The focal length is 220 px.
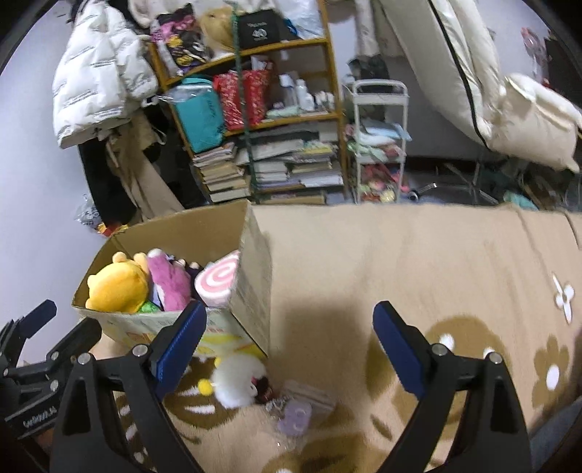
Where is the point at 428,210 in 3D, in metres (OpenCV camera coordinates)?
(0.249, -0.056, 0.345)

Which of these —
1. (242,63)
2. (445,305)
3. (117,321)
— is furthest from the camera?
(242,63)

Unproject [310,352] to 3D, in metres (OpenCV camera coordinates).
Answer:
(0.022, 0.122, 0.225)

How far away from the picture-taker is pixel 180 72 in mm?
626

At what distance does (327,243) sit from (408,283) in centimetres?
13.3

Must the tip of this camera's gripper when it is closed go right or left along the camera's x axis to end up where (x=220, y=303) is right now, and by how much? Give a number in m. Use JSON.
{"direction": "left", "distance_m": 0.076}

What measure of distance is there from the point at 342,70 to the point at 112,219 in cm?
130.5

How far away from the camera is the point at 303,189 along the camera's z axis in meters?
1.046

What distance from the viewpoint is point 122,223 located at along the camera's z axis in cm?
84.4

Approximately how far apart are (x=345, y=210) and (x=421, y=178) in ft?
3.193

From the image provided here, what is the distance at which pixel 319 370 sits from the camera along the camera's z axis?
0.208m

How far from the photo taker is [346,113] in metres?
0.796

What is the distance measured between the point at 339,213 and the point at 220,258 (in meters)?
0.212

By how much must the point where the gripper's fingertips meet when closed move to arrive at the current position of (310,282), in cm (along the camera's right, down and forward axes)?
(2.6, 1.7, 16.1)

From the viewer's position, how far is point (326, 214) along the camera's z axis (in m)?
0.382

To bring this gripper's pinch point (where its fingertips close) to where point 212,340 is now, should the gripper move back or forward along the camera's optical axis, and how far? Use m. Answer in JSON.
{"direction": "forward", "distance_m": 0.057}

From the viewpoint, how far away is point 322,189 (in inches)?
41.18

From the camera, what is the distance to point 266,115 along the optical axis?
83.1cm

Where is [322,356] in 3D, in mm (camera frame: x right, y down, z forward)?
(36, 125, 219)

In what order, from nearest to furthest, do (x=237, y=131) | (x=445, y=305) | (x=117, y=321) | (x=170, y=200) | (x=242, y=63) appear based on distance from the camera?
1. (x=117, y=321)
2. (x=445, y=305)
3. (x=242, y=63)
4. (x=237, y=131)
5. (x=170, y=200)

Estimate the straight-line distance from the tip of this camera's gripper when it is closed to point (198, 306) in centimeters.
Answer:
5.4

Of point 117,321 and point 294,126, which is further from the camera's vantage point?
point 294,126

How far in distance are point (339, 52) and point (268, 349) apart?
1.159 m

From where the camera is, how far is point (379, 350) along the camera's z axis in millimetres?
210

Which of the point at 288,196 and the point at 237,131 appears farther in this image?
the point at 288,196

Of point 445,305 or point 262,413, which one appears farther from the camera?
point 445,305

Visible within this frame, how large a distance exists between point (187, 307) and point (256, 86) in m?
0.874
